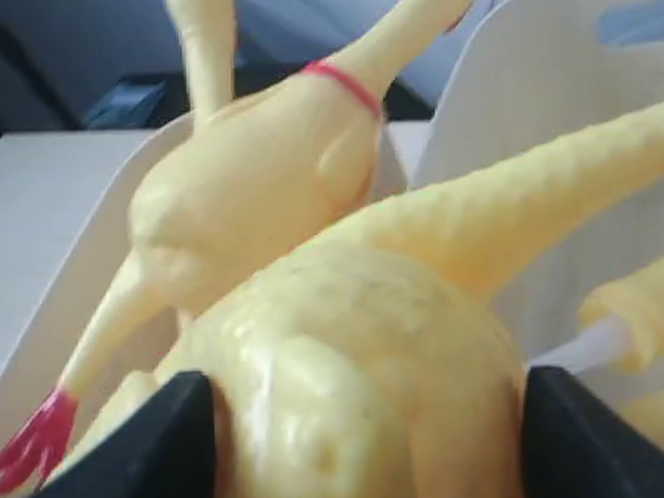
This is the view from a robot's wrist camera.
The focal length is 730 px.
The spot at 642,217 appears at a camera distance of 0.409m.
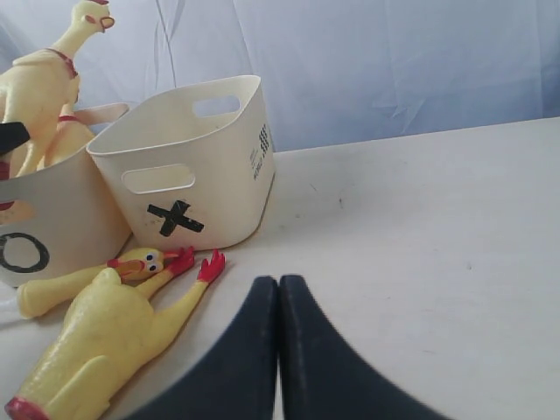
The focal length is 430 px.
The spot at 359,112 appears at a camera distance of 0.786m.
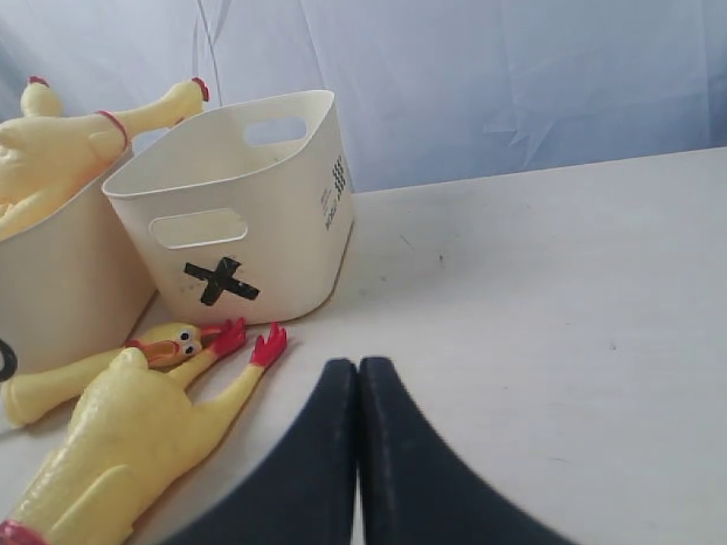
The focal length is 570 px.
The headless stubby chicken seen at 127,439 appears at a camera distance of 0.337m.
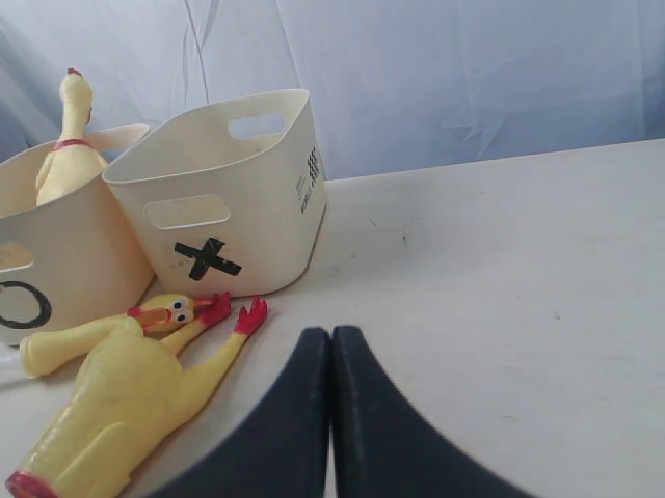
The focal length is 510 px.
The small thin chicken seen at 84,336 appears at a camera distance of 0.451m.
